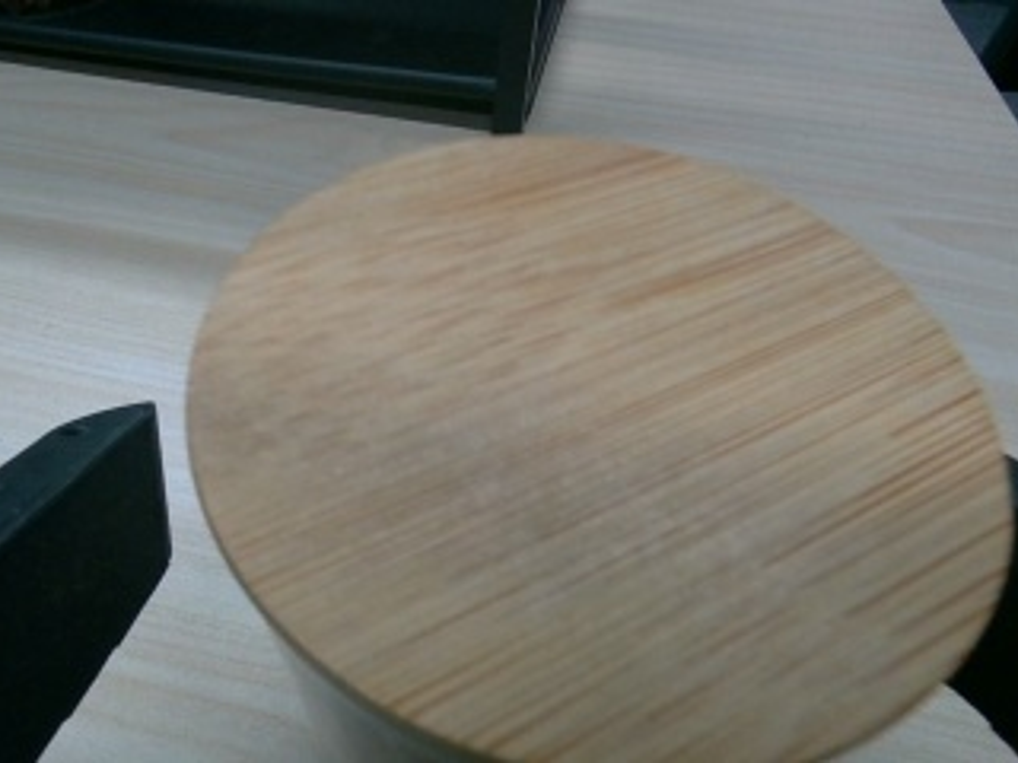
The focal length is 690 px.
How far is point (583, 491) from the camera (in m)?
0.050
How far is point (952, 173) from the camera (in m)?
0.233
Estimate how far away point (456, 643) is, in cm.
4.3
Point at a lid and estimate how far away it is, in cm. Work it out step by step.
Location: (590, 446)
Opposite edges: (192, 449), (1000, 449)
Span in the image = 1000 - 192 = 808 px
Real span: about 6.3 cm
Distance = focal length * real span / span in the image = 690 * 6.3 / 808 = 5.4 cm
